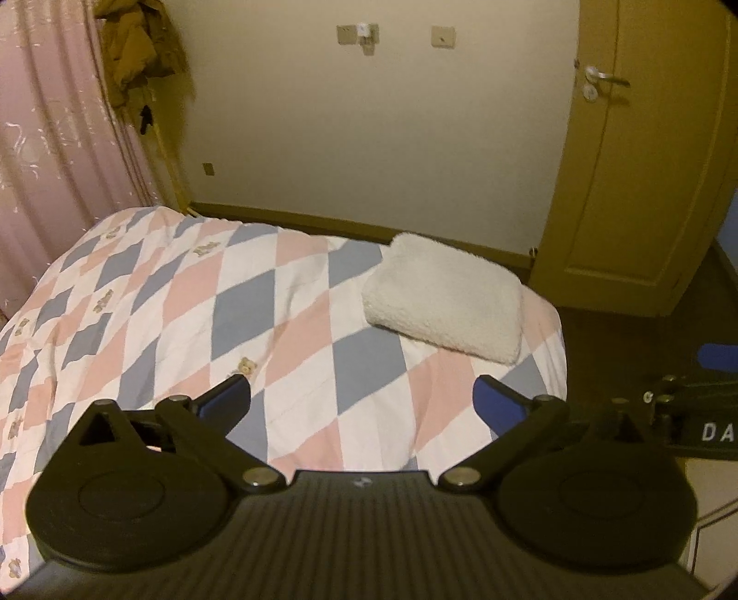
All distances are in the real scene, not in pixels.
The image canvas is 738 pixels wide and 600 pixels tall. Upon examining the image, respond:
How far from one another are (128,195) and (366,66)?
1466mm

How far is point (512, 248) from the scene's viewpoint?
1.571m

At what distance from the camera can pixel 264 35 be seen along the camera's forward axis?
1.220 m

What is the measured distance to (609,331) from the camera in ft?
4.000

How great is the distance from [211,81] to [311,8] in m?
0.746

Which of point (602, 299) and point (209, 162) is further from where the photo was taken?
point (209, 162)

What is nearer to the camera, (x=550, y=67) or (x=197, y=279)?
(x=197, y=279)

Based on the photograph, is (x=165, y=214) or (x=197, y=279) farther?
(x=165, y=214)

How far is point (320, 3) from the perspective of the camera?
3.442 feet

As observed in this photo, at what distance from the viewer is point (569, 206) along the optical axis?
1.045 metres

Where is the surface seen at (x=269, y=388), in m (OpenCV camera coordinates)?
(-0.158, 0.163, 0.549)

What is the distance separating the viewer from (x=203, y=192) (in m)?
2.119

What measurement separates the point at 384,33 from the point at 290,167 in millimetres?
892

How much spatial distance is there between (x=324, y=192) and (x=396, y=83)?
728 mm

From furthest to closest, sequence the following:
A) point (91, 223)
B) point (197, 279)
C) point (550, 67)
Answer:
point (91, 223) → point (550, 67) → point (197, 279)

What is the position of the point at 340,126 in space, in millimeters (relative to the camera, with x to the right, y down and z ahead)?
(-101, -787, 1474)

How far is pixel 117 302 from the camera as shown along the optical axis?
28.74 inches

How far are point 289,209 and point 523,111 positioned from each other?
1.387 meters

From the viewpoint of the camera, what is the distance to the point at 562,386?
52.0 centimetres

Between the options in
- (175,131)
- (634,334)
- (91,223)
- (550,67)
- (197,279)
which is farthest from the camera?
(175,131)

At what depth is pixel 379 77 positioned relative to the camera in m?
1.240

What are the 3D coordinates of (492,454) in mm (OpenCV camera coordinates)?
(30, 37, 68)

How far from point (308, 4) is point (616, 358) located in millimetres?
2009
